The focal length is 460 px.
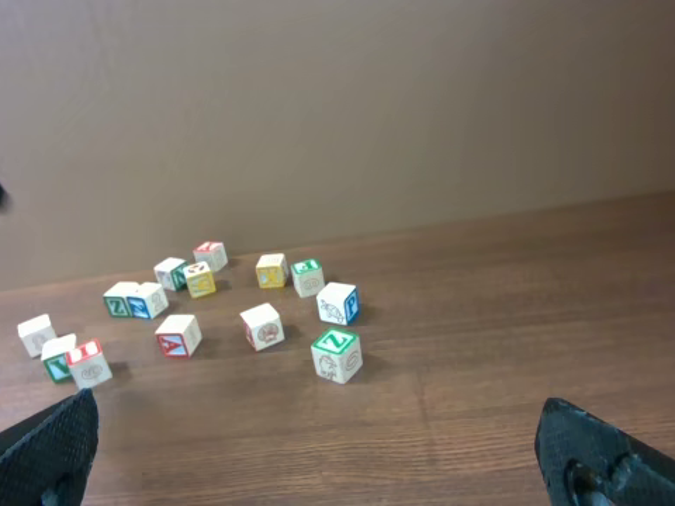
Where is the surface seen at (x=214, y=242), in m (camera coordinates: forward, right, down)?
(0.605, -0.165, -0.014)

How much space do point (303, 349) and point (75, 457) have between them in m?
0.344

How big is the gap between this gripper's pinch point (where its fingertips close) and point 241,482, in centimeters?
24.6

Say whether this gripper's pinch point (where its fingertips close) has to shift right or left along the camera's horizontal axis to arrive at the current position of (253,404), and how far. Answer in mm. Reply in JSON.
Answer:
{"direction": "left", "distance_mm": 64}

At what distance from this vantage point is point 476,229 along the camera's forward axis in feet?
1.988

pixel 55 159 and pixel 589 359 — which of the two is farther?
pixel 55 159

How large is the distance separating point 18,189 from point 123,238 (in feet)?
0.475

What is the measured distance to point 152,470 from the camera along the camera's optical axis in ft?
1.046

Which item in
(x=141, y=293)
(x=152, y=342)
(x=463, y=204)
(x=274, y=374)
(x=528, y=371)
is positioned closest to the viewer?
(x=528, y=371)

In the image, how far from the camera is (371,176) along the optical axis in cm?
60.3

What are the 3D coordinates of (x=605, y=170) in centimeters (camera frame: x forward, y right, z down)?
(61.8, 35.5, -10.9)

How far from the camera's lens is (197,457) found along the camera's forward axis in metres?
0.325

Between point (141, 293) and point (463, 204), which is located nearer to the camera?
point (141, 293)

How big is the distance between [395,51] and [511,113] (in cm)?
16.6

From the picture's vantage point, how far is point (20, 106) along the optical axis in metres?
0.538

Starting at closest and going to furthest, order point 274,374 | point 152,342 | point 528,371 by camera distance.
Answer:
point 528,371
point 274,374
point 152,342

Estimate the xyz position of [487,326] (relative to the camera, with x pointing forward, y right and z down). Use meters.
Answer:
(0.418, 0.135, 0.067)

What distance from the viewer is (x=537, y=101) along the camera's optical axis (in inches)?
22.58

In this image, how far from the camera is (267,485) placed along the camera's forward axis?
296mm

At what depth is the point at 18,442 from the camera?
69mm

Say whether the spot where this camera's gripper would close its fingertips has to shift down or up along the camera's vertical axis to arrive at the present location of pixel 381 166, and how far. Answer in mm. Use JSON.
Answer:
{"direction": "up", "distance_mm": 147}

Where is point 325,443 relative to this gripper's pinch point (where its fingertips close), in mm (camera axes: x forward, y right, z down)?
(228, -4, 101)

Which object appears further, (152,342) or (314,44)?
(314,44)

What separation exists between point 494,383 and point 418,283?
16.5 centimetres

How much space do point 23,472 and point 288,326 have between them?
1.293 feet

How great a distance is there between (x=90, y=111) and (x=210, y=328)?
31.3 centimetres

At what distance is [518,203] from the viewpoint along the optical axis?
0.632 metres
